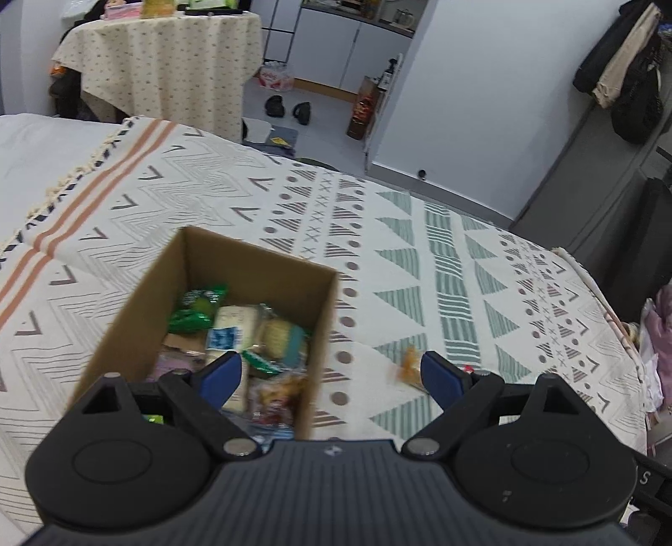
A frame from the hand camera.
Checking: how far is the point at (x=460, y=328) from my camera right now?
It's 0.406 m away.
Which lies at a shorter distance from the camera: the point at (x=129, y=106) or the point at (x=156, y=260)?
It looks like the point at (x=156, y=260) is nearer.
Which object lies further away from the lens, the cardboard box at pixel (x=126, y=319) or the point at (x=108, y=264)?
The point at (x=108, y=264) is deeper.
